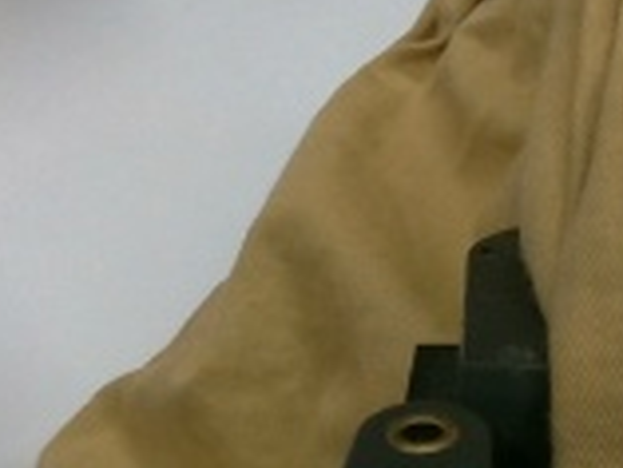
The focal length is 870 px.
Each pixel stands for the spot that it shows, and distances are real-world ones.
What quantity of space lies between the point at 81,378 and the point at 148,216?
53 millimetres

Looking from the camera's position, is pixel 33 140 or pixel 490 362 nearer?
pixel 490 362

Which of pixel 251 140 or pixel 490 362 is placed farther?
pixel 251 140

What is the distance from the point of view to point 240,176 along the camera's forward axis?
0.264 meters

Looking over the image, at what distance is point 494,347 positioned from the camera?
0.080 m

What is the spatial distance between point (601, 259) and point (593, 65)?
24 mm

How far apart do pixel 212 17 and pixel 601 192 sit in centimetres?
25.2

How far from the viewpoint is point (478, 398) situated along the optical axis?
0.078 m

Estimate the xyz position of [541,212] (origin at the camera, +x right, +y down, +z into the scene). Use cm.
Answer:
(2.5, -0.2, 9.1)

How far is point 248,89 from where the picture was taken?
0.289m

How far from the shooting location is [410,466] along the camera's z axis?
6.7 centimetres

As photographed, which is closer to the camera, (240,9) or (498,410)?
(498,410)

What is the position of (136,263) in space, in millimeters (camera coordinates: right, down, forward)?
(-45, 8, 247)

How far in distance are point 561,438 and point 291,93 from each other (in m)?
0.224

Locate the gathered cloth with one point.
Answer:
[315, 267]

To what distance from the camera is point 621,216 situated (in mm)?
81

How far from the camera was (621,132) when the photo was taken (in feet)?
0.277

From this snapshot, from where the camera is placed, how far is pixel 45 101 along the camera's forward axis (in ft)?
0.966
